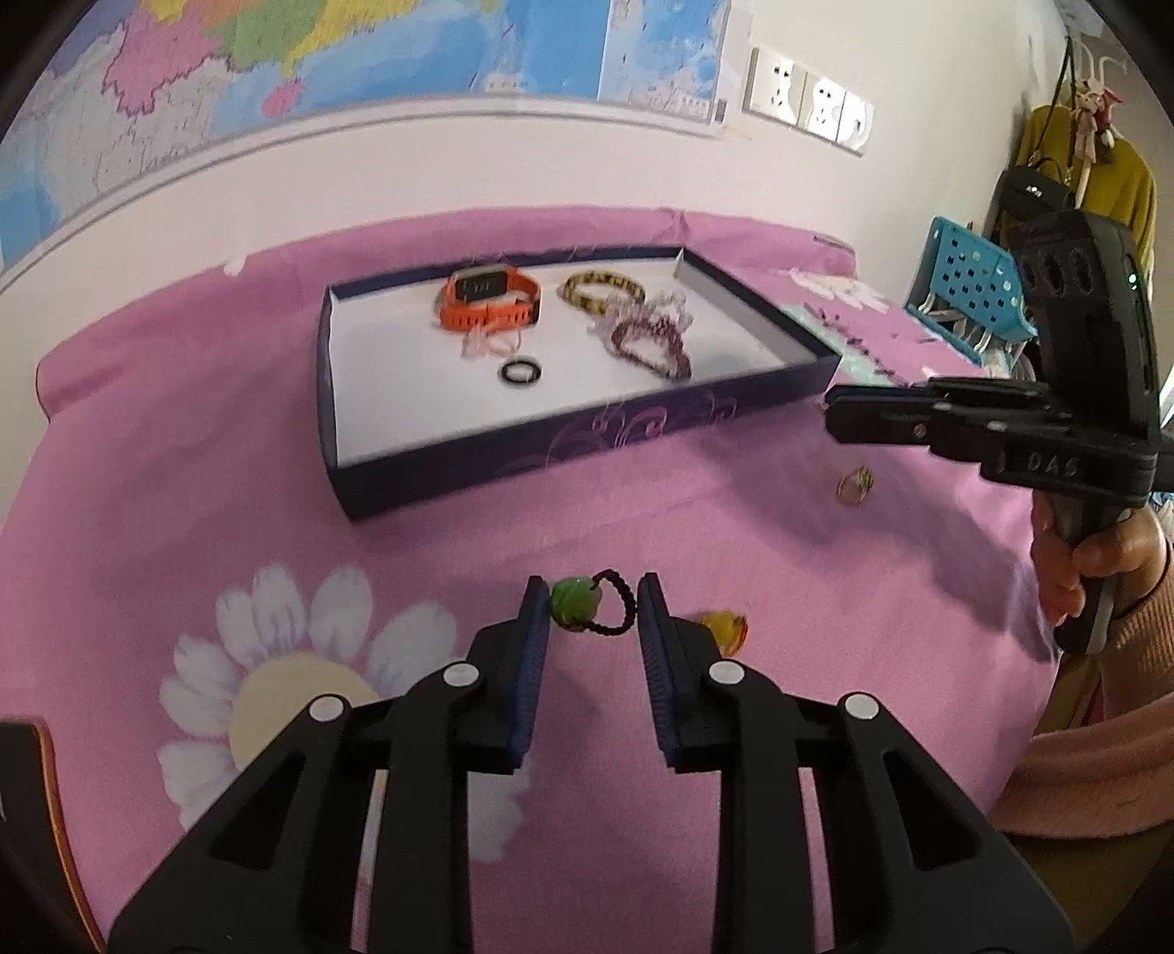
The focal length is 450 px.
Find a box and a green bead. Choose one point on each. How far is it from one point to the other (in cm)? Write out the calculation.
Box: at (413, 419), depth ≈ 21.0 cm
Green bead: at (577, 597), depth ≈ 11.8 cm
Offset across the image ≈ 10.3 cm
Depth offset = 21.0 - 11.8 = 9.2 cm
Total distance = sqrt(offset across the image^2 + depth offset^2) = sqrt(10.3^2 + 9.2^2) = 13.8 cm
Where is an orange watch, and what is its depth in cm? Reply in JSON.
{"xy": [499, 282], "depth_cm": 29.9}
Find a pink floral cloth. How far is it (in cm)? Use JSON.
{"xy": [246, 604], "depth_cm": 13.1}
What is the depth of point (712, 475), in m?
0.210
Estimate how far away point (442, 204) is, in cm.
33.3
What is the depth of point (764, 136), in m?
0.393
